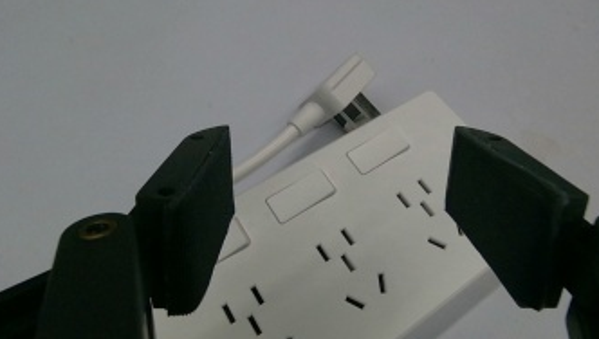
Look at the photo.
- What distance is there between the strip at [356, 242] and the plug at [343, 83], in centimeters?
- 7.9 centimeters
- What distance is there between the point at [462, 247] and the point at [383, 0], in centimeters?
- 18.3 centimeters
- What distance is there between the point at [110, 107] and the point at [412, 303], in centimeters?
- 19.2 centimeters
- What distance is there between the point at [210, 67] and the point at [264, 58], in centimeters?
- 3.4 centimeters
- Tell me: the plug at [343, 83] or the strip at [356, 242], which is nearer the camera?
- the strip
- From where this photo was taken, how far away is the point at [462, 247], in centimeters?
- 16.7 centimeters
